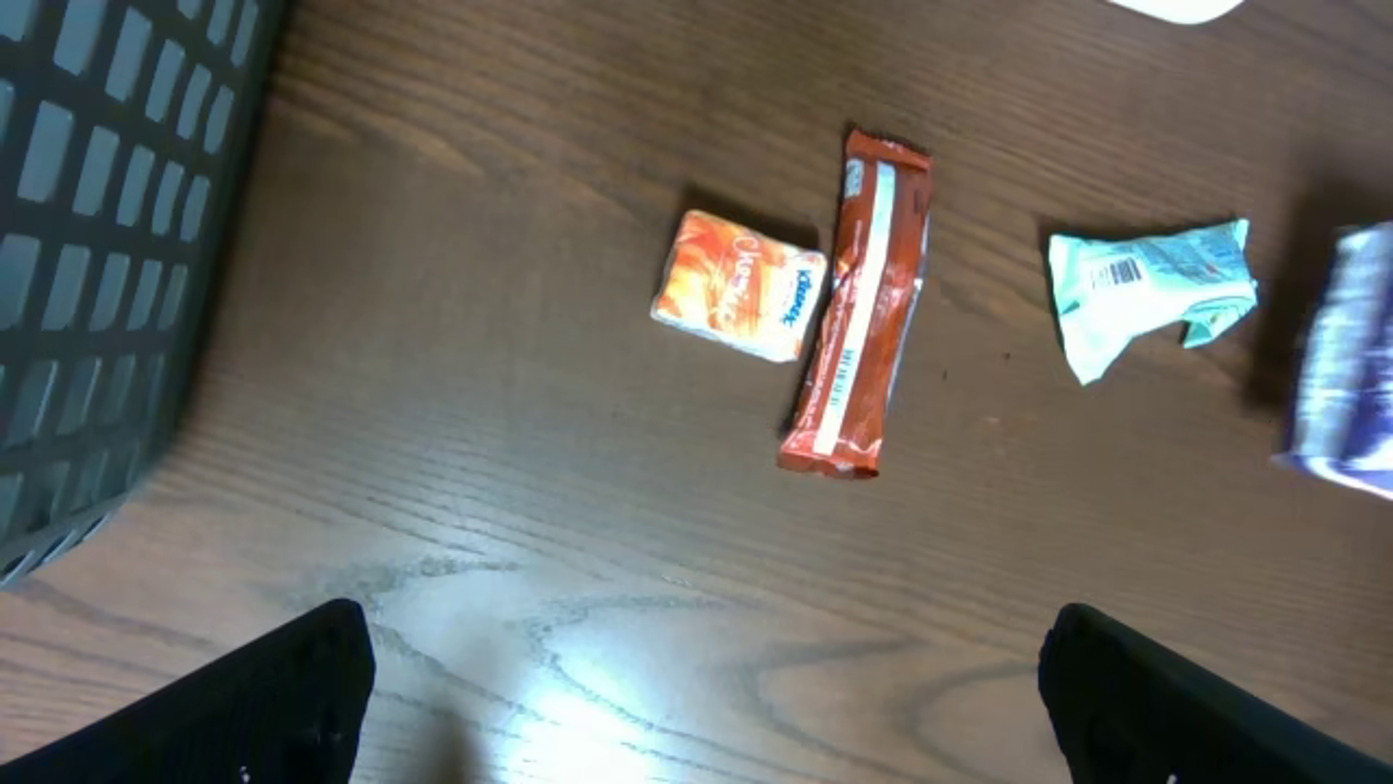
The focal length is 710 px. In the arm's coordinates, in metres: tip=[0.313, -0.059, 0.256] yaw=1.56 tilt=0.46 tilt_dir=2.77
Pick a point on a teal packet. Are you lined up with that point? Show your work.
Teal packet: pixel (1143, 284)
Going straight down, the gripper lands at: (608, 444)
Error right in the picture ≈ 0.272 m
Error up in the picture ≈ 0.085 m
Picture right, in the arm's axes = (cos(yaw), sin(yaw)) = (cos(1.56), sin(1.56)) = (0.011, 1.000)
Picture up, in the arm's axes = (-sin(yaw), cos(yaw)) = (-1.000, 0.011)
Move = error right × picture right + error up × picture up = 0.272 × (0.011, 1.000) + 0.085 × (-1.000, 0.011) = (-0.082, 0.273) m
New position = tip + move = (0.313, -0.059) + (-0.082, 0.273) = (0.231, 0.214) m
Distance to move = √((-0.082)² + 0.273²) = 0.285 m
Lined up (within 0.02 m)? 0.285 ≥ 0.02, so no
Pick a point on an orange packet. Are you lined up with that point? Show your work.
Orange packet: pixel (834, 438)
Going straight down, the gripper lands at: (608, 444)
Error right in the picture ≈ 0.109 m
Error up in the picture ≈ 0.005 m
Picture right, in the arm's axes = (cos(yaw), sin(yaw)) = (cos(1.56), sin(1.56)) = (0.011, 1.000)
Picture up, in the arm's axes = (-sin(yaw), cos(yaw)) = (-1.000, 0.011)
Move = error right × picture right + error up × picture up = 0.109 × (0.011, 1.000) + 0.005 × (-1.000, 0.011) = (-0.004, 0.109) m
New position = tip + move = (0.313, -0.059) + (-0.004, 0.109) = (0.309, 0.050) m
Distance to move = √((-0.004)² + 0.109²) = 0.109 m
Lined up (within 0.02 m)? 0.109 ≥ 0.02, so no
